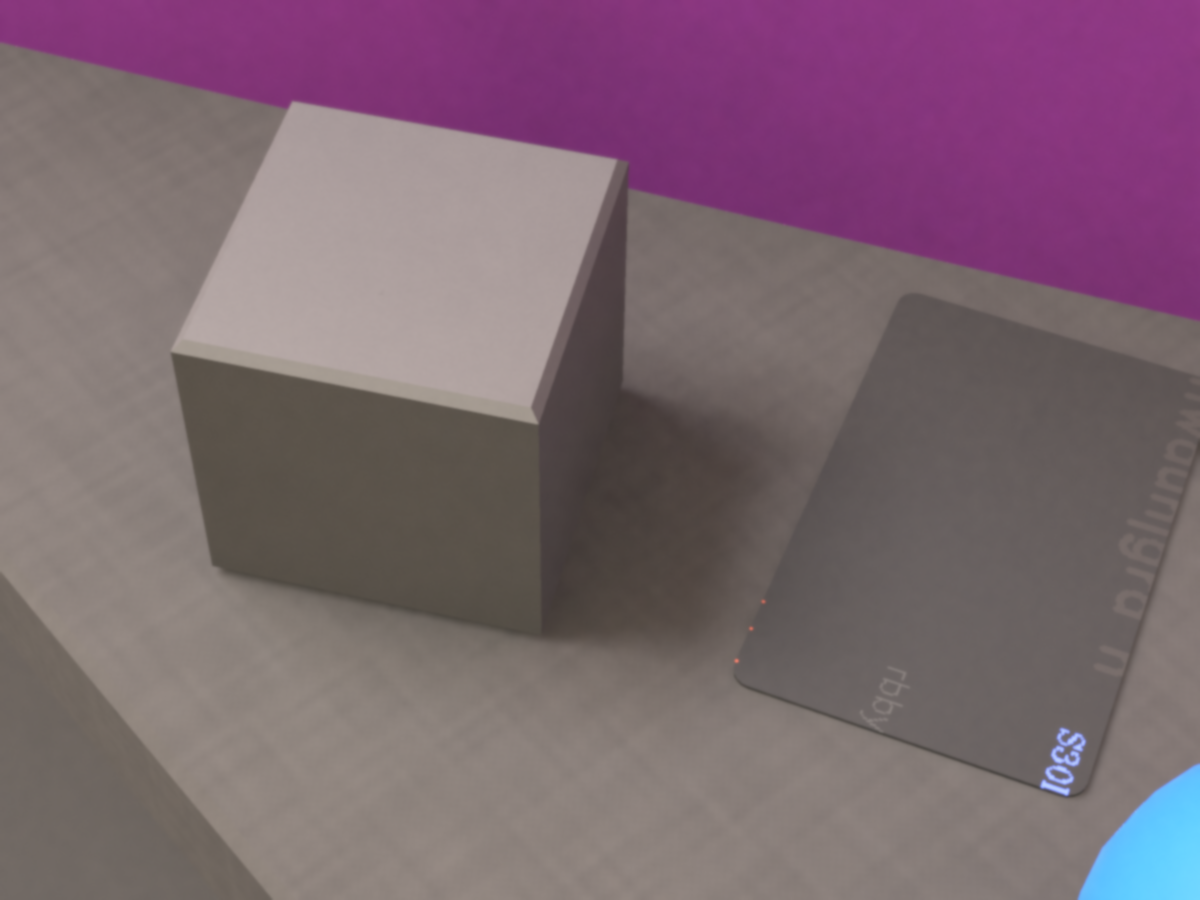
Q1. The card seen at column 980, row 544 from the cube seen at column 408, row 364, distance? Round it.
A1. About 0.10 meters

Q2. Quick one: depth of the cube seen at column 408, row 364? Round it.
A2. About 0.32 meters

Q3. How far into the scene is the spot at column 71, row 823, counting from the camera? Round it.
A3. About 1.34 meters

Q4. Can you tell how far the card seen at column 980, row 544 is from the camera? Round it.
A4. About 0.37 meters

